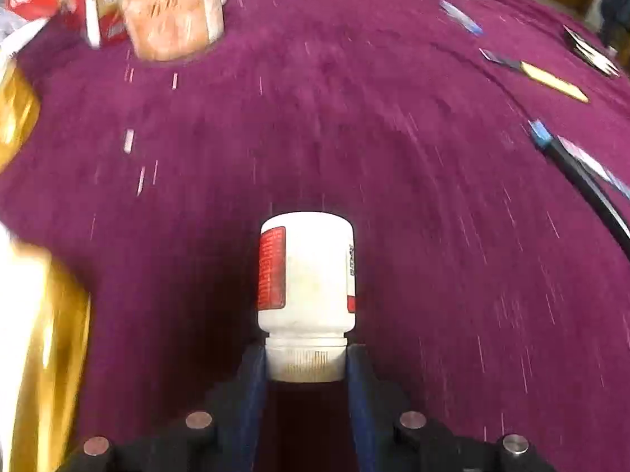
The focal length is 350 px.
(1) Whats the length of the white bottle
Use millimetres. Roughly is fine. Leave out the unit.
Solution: 60
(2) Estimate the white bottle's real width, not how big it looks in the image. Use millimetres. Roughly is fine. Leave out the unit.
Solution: 34
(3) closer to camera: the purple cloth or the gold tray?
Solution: gold tray
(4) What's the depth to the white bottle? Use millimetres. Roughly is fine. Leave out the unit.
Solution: 115
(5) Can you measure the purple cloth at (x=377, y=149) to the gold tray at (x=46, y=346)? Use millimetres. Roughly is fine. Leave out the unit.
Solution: 194
